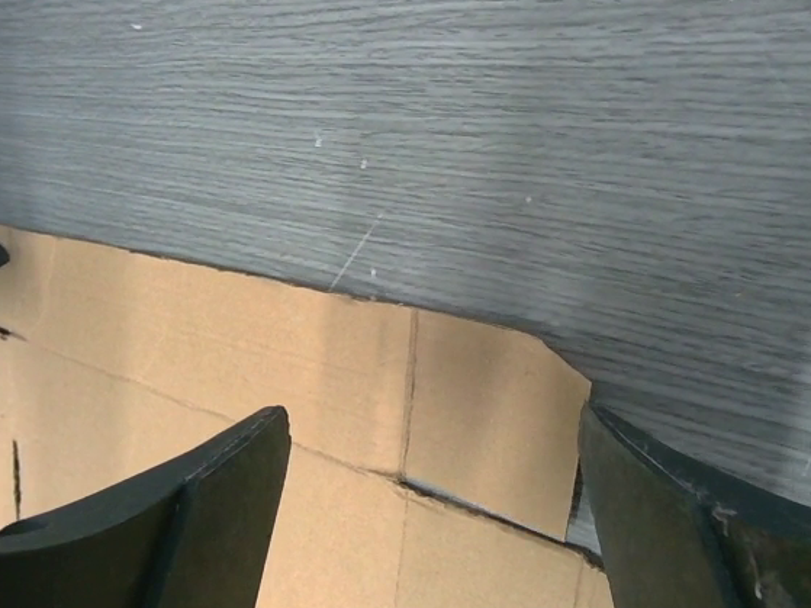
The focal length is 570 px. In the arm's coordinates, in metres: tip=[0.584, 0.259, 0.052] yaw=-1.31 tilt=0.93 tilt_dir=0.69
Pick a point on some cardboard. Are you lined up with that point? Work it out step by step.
Cardboard: pixel (119, 357)
Where the gripper would land if it went straight down: (472, 400)
Gap right in the image ≈ -0.182 m
Gap up in the image ≈ 0.005 m
Image right, in the arm's axes = (cos(yaw), sin(yaw)) = (cos(-1.31), sin(-1.31)) = (0.258, -0.966)
Image up, in the arm's axes = (-sin(yaw), cos(yaw)) = (0.966, 0.258)
Move = gap right × image right + gap up × image up = -0.182 × (0.258, -0.966) + 0.005 × (0.966, 0.258) = (-0.042, 0.177) m
New position = tip + move = (0.584, 0.259) + (-0.042, 0.177) = (0.542, 0.436) m
Length of the move = √((-0.042)² + 0.177²) = 0.182 m
Lined up (within 0.02 m)? 0.182 ≥ 0.02, so no
